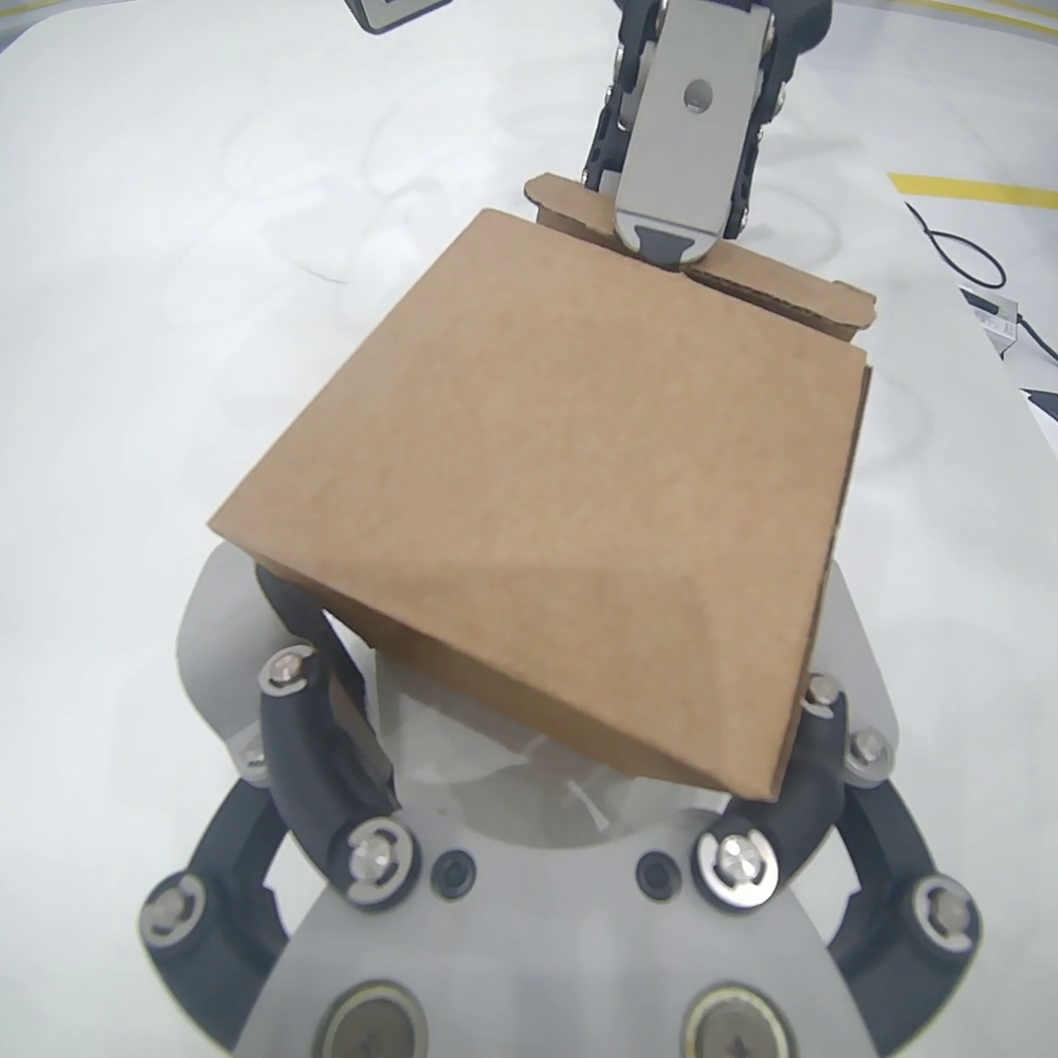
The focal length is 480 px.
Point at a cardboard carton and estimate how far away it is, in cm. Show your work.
Location: (572, 483)
Opposite edges: (333, 378), (826, 562)
Span in the image = √((826 - 333)² + (562 - 378)²) = 526 px
True span ≈ 10.0 cm
Depth = focal length · true span / span in the image = 480 · 10.0 / 526 = 9.1 cm
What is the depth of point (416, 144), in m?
0.235
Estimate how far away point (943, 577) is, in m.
0.159
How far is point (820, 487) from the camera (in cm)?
9.1
